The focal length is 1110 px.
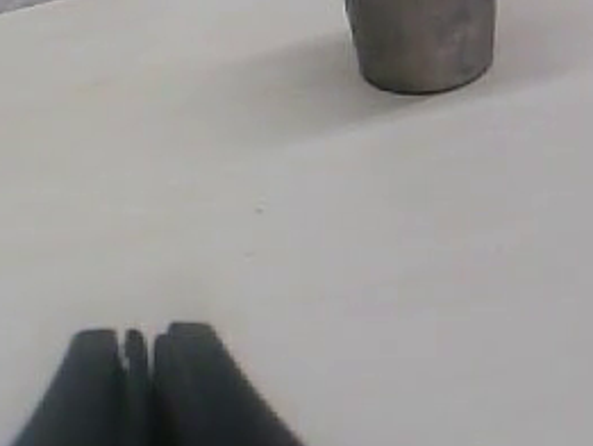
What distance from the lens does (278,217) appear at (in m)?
0.461

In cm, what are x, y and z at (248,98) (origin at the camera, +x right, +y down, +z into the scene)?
(-2.3, -6.0, 54.2)

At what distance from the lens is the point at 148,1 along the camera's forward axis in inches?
25.74

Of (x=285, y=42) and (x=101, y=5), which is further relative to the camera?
(x=101, y=5)

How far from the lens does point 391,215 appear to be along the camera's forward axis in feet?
1.480

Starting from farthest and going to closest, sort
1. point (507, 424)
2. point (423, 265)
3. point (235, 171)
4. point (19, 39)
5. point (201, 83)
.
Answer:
point (19, 39) > point (201, 83) > point (235, 171) > point (423, 265) > point (507, 424)

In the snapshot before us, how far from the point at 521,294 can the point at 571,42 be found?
0.178 meters

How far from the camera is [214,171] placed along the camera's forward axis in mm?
495

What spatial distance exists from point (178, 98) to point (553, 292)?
225 millimetres

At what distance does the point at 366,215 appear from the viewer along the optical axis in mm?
453

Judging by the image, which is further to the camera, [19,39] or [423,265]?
[19,39]

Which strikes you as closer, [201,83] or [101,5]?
[201,83]

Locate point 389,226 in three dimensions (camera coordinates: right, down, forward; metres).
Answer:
(0.036, 0.001, 0.446)

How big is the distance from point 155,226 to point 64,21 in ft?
0.760

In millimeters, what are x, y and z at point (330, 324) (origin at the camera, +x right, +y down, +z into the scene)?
(12, 36, 406)

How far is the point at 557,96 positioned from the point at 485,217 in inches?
3.52

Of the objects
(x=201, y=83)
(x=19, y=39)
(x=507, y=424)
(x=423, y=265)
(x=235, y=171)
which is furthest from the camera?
(x=19, y=39)

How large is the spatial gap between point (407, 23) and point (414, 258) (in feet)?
0.400

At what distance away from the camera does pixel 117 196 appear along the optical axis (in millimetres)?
491

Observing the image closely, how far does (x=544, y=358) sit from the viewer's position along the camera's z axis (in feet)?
1.244

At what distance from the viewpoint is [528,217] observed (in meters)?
0.437

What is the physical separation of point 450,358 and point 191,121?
0.660ft

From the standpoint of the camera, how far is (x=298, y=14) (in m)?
0.607
